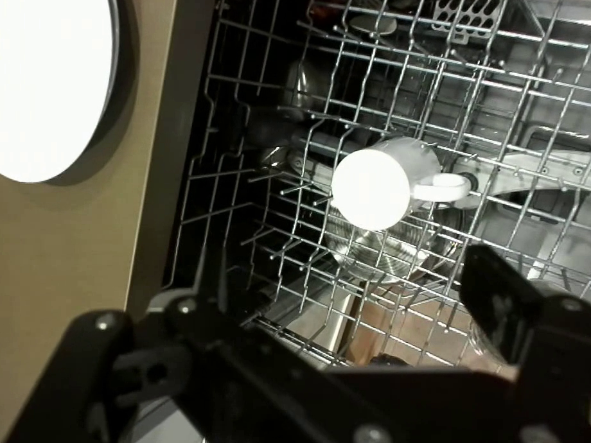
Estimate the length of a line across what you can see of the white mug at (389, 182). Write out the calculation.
Physical span ≈ 12.2 cm
Edges: (333, 205), (439, 162)
Span in pixels = √((439 − 333)² + (205 − 162)²) = 114 px
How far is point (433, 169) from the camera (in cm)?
48.6
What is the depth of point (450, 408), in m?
0.086
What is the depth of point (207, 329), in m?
0.108
